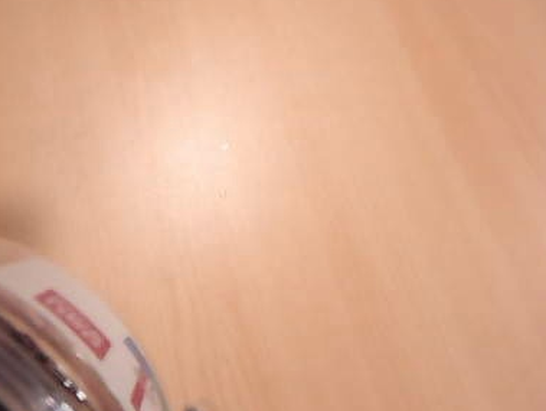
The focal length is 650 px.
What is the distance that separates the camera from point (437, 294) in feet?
1.032

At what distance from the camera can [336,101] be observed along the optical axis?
35.0 cm

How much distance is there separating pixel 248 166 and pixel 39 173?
0.098 m

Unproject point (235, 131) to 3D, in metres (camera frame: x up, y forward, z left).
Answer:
(0.037, 0.325, 0.019)

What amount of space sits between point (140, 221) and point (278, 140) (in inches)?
3.29

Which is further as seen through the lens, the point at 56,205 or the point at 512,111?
the point at 512,111

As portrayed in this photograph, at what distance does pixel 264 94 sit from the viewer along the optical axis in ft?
1.113

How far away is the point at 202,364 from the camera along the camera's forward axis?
0.271 metres

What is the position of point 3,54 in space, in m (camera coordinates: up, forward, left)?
(0.074, 0.309, 0.131)

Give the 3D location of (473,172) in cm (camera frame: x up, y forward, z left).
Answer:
(1.8, 35.3, -10.4)

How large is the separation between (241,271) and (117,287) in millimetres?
55

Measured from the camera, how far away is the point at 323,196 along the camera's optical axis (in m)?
0.322

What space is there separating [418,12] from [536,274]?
0.166m

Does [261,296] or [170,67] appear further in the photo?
[170,67]

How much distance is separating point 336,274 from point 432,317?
0.157 ft

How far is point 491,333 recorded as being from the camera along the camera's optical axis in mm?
314

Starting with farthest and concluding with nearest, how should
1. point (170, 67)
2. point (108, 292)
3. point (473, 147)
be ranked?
point (473, 147) > point (170, 67) > point (108, 292)

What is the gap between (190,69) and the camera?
33.4 centimetres

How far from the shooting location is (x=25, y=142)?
11.51 inches

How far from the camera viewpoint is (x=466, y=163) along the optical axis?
0.354 metres

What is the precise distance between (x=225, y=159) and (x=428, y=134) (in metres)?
0.114

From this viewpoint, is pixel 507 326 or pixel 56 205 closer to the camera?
pixel 56 205

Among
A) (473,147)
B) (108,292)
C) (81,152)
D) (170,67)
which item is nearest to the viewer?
(108,292)
